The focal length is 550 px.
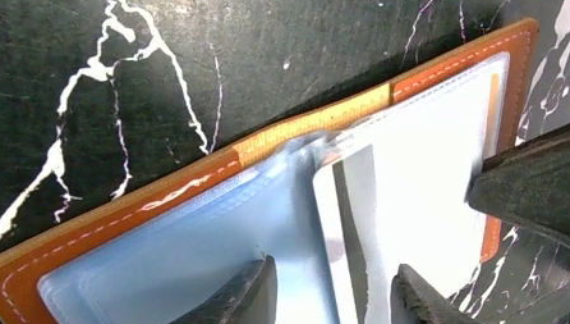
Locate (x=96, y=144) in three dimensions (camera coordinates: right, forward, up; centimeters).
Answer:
(-3.6, 11.1, 0.3)

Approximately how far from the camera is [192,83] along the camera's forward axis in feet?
0.381

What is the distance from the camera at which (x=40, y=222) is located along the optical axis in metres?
0.112

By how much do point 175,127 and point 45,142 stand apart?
25mm

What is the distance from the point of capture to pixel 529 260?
279 mm

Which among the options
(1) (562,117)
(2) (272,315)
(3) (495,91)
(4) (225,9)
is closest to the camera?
(4) (225,9)

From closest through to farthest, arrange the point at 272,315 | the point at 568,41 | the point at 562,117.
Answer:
the point at 272,315, the point at 568,41, the point at 562,117

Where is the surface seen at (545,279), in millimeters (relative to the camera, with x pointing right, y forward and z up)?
(155, 311, -70)

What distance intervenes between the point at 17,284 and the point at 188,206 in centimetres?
3.7

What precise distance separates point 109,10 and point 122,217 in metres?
0.042

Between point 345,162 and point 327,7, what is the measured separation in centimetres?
3.8

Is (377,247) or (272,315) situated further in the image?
(377,247)

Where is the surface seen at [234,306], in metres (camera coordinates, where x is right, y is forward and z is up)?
(-0.009, 0.104, -0.027)

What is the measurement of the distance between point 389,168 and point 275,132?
37 mm

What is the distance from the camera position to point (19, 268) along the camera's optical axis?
0.112m

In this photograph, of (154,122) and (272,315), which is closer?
(154,122)

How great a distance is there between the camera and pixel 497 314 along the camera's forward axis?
29.3 centimetres

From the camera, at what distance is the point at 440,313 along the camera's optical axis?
0.322ft

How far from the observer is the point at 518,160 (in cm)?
15.9

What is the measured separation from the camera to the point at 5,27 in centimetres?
9.3

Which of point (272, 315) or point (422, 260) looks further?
point (422, 260)

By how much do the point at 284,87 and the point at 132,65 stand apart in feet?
0.119

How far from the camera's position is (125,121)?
11.2 cm
